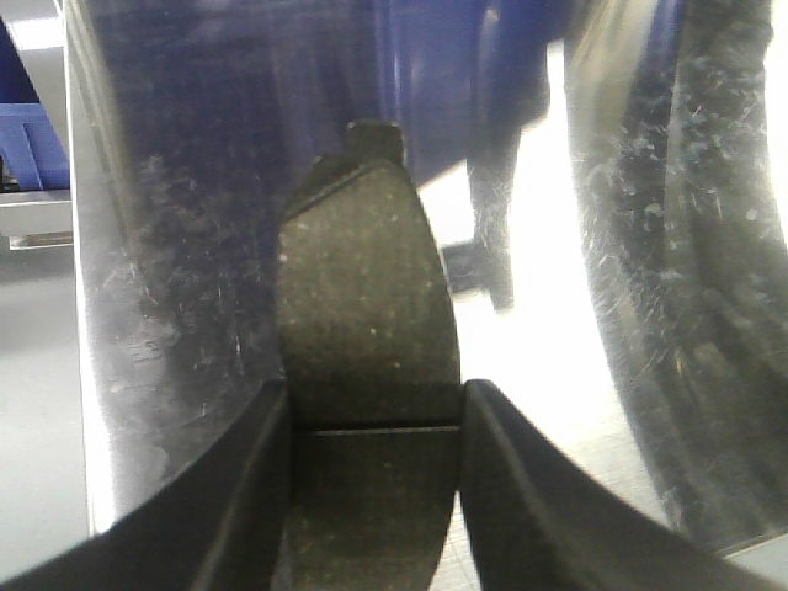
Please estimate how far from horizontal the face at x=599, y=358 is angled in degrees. 0°.
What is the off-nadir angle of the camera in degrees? 29°.
